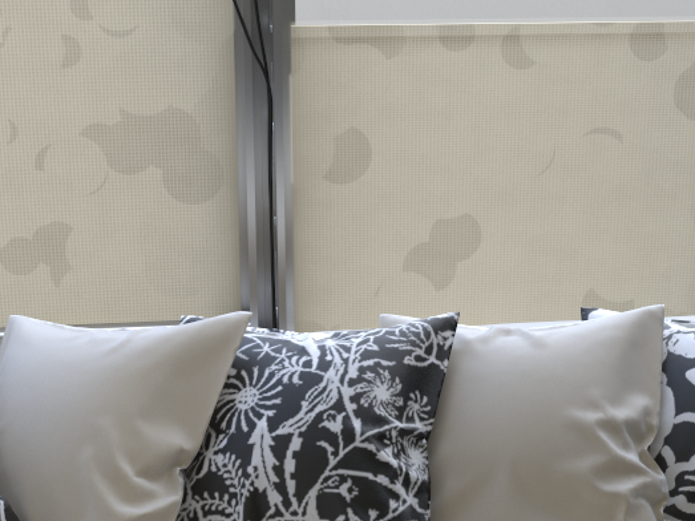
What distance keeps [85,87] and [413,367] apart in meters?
1.72

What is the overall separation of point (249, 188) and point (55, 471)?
1.52 m

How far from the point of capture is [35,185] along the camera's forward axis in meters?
3.59

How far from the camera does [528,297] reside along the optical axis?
3.86m

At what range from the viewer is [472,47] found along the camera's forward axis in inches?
141

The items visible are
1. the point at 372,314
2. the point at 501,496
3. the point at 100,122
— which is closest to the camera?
the point at 501,496

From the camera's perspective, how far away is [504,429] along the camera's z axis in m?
2.19

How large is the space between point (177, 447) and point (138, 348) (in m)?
0.20

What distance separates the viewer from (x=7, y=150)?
3.55m

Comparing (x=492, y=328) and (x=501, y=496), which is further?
(x=492, y=328)

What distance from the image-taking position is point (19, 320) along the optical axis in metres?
2.49

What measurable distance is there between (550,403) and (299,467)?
0.48 metres

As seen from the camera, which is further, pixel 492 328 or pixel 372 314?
pixel 372 314

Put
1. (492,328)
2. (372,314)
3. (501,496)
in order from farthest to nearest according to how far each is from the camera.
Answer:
1. (372,314)
2. (492,328)
3. (501,496)

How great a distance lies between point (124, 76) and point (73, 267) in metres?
0.62

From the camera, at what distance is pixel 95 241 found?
144 inches

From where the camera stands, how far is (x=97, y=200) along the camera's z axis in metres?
3.62

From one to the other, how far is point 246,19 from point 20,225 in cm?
96

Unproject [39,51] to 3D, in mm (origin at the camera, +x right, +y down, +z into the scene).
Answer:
(-909, -618, 3467)

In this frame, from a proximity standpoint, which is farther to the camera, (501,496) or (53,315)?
(53,315)

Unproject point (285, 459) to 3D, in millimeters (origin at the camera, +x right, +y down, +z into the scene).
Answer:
(-110, 351, 2118)

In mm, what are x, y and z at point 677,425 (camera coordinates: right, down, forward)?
(628, 314, 2256)

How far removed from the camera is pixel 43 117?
3.53 metres
